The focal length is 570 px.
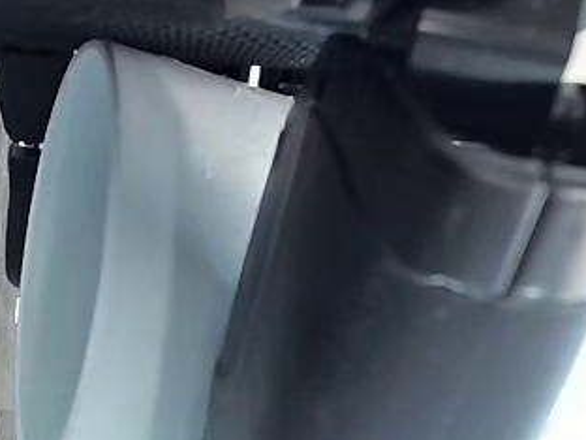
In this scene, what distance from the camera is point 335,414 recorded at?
6.2cm

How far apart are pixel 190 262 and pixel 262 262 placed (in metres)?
0.022

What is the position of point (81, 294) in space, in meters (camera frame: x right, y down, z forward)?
(-0.050, 0.017, 0.129)

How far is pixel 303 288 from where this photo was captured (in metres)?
0.062

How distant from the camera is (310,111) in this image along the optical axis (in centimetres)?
6.3

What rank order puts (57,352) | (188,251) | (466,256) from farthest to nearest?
(57,352) > (188,251) > (466,256)

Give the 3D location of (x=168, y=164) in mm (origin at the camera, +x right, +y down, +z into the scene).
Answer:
(-20, -9, 89)

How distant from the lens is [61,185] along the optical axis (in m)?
0.122

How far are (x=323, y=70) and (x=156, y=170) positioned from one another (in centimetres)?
3.6

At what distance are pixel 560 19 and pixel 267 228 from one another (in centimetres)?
3.8

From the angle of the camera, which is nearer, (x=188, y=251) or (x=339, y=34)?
(x=339, y=34)

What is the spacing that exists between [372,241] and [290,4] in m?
0.025

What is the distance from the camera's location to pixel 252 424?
0.070 meters

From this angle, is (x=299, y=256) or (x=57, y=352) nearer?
(x=299, y=256)

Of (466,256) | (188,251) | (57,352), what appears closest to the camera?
(466,256)

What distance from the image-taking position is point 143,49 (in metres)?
0.101

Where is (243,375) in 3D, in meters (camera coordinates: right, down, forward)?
(-0.007, 0.019, 0.072)

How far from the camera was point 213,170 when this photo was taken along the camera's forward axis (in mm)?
92

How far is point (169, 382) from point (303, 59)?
0.206 feet

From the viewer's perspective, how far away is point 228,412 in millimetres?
74

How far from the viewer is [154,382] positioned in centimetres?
8.7
